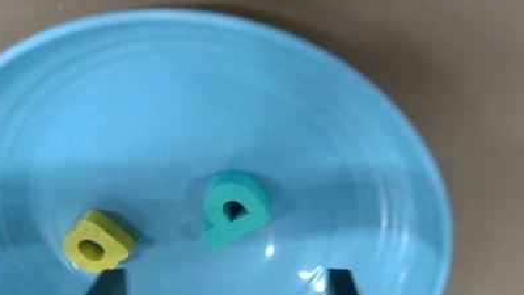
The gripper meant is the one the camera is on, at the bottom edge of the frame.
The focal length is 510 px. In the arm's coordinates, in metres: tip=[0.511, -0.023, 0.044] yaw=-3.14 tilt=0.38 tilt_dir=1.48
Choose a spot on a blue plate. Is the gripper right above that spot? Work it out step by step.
Blue plate: at (113, 113)
Spot straight below the gripper: (234, 221)
Offset right in the picture ≈ -0.043 m
Offset up in the picture ≈ 0.043 m
Picture right, in the arm's axes = (cos(yaw), sin(yaw)) = (cos(-3.14), sin(-3.14)) = (-1.000, -0.002)
Picture up, in the arm's axes = (-sin(yaw), cos(yaw)) = (0.002, -1.000)
Move = offset right × picture right + offset up × picture up = -0.043 × (-1.000, -0.002) + 0.043 × (0.002, -1.000) = (0.043, -0.043) m
Target = tip + move = (0.511, -0.023) + (0.043, -0.043) = (0.554, -0.066) m
Distance to move = √(0.043² + (-0.043)²) = 0.061 m
Lined up (within 0.02 m)? 0.061 ≥ 0.02, so no
